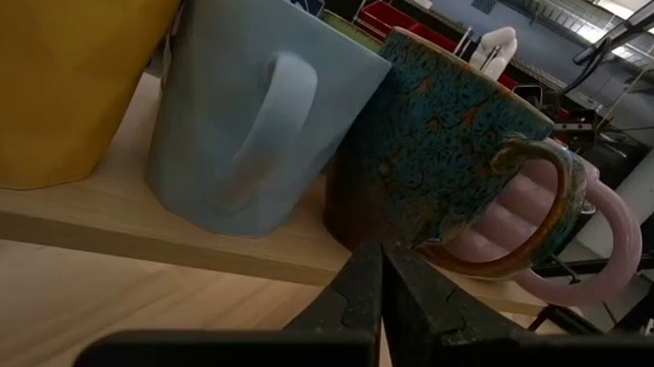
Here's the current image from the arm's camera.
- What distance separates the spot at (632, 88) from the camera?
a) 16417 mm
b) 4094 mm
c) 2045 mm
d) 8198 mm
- b)
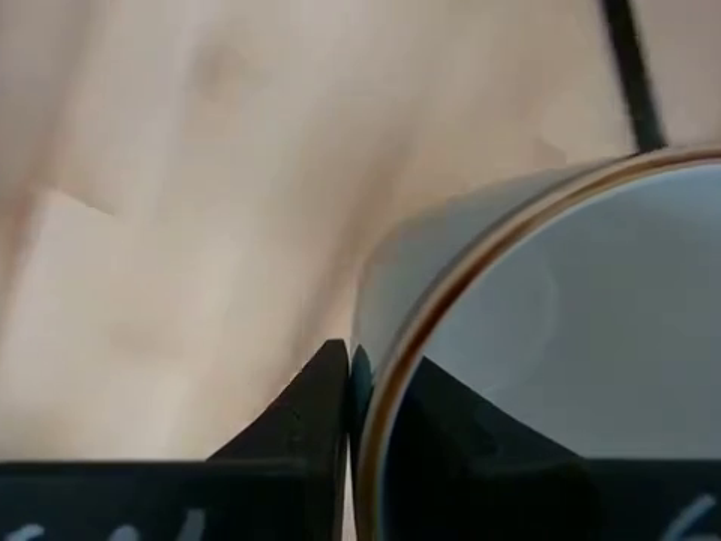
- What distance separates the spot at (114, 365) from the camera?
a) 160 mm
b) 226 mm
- b)
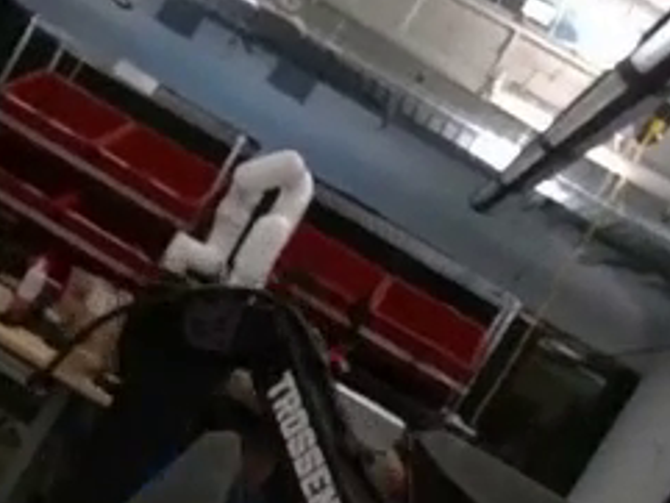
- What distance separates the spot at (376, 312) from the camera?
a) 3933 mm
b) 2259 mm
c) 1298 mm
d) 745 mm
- a)
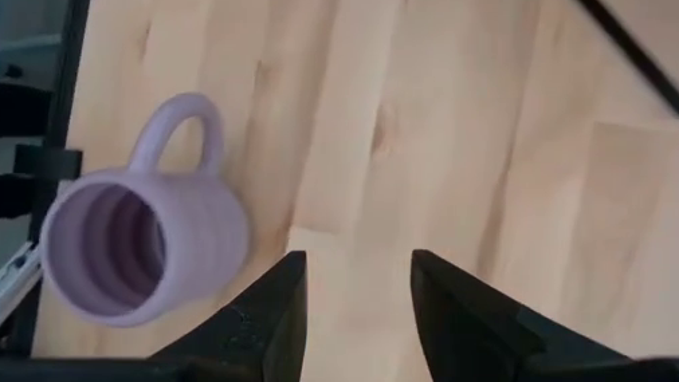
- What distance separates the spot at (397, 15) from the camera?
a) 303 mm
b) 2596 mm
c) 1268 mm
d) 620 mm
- a)
